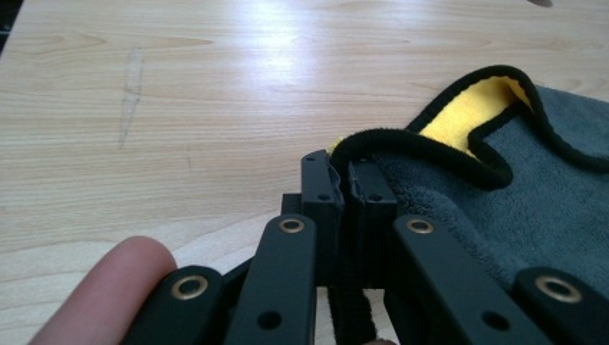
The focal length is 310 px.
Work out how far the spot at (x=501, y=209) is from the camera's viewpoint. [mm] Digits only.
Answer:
191
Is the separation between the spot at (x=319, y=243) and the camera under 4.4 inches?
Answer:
Yes.
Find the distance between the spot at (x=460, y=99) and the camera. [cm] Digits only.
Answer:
24.9
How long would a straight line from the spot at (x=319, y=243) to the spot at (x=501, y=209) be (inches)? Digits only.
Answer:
6.3
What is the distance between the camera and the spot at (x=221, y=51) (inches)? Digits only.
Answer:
9.1
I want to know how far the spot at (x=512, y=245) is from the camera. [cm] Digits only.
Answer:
17.9
